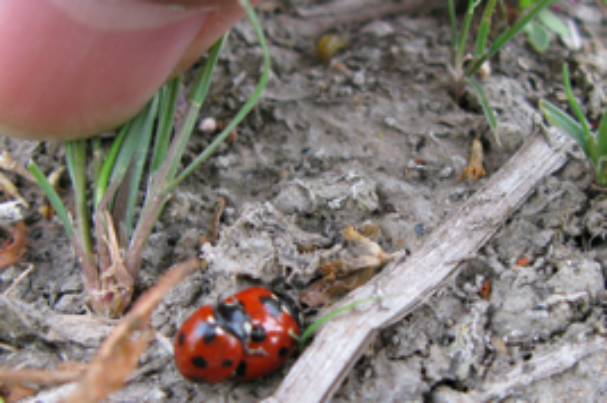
camera to the dry plant stem at pixel (78, 399) distance pls
I need it in centimeters. Just the number.

3.6

depth from camera for the red ladybug at pixel (238, 338)
I need it in centimeters. Just the number.

4.3

Estimate how far from the lens the green sprout at pixel (132, 173) is. I need it in centimeters. Just the number.

5.1

